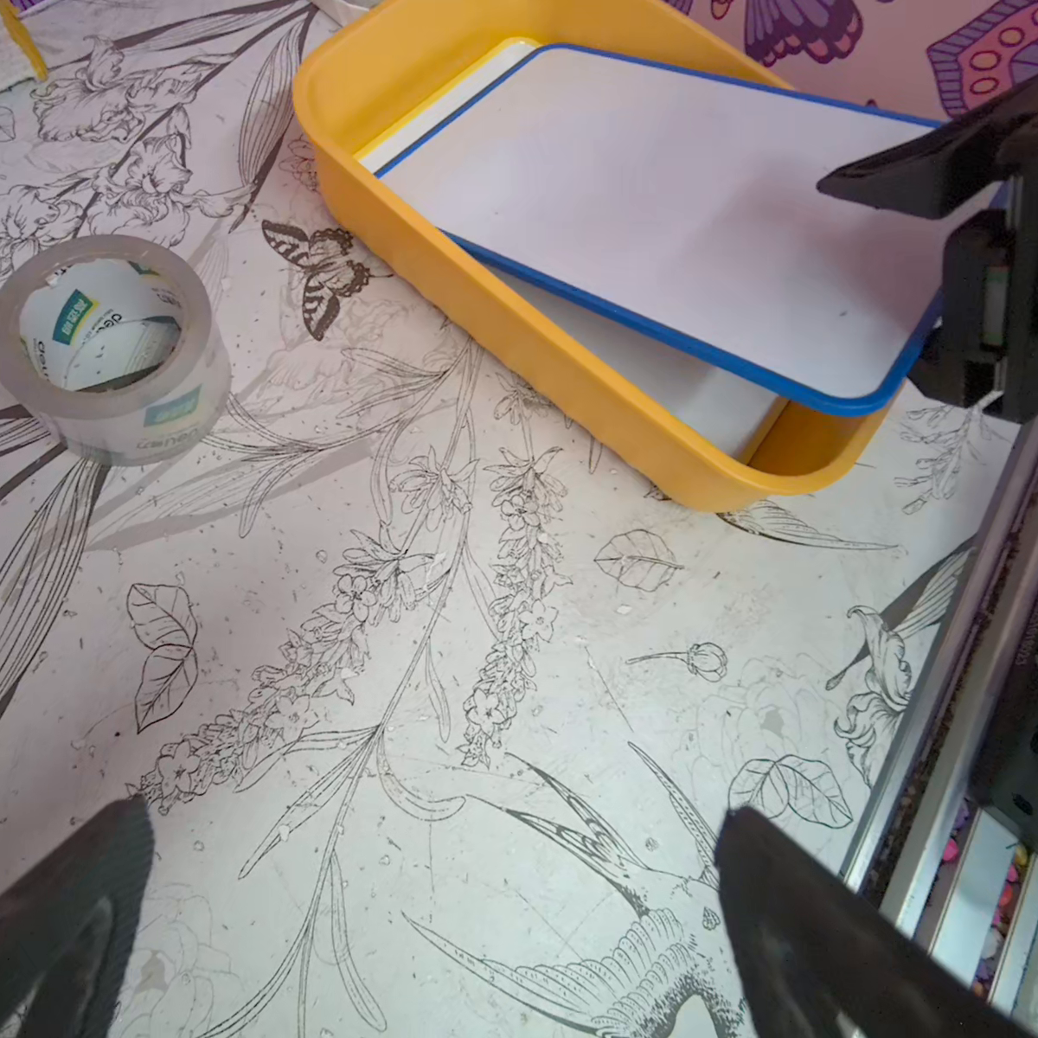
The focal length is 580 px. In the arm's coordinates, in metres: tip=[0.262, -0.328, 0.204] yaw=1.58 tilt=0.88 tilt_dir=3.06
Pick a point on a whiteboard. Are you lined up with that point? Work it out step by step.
Whiteboard: pixel (621, 178)
Where the gripper would land if lowered straight down: (392, 797)
Offset right in the image ≈ 0.121 m
Offset up in the image ≈ 0.299 m
Image right, in the arm's axes = (cos(yaw), sin(yaw)) = (cos(1.58), sin(1.58)) = (-0.009, 1.000)
Image up, in the arm's axes = (-sin(yaw), cos(yaw)) = (-1.000, -0.009)
Move = offset right × image right + offset up × image up = 0.121 × (-0.009, 1.000) + 0.299 × (-1.000, -0.009) = (-0.300, 0.118) m
New position = tip + move = (0.262, -0.328) + (-0.300, 0.118) = (-0.038, -0.210) m
Distance to move = √((-0.300)² + 0.118²) = 0.322 m
Lined up (within 0.02 m)? 0.322 ≥ 0.02, so no
